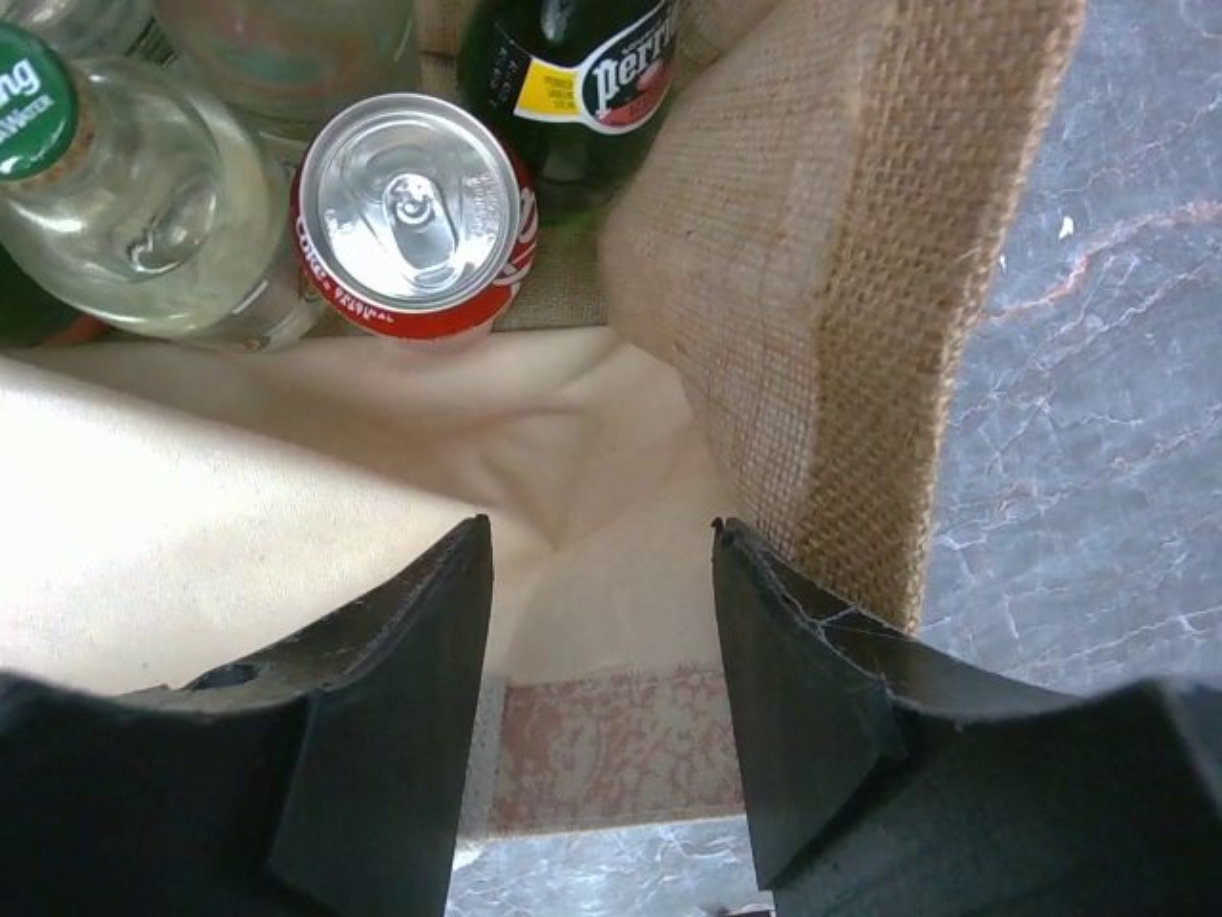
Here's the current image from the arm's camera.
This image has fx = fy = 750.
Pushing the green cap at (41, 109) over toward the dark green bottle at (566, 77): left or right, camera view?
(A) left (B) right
B

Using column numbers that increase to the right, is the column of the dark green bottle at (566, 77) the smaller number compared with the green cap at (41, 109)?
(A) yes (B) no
B

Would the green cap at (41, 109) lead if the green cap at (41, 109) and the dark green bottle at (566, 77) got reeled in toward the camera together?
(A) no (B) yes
B

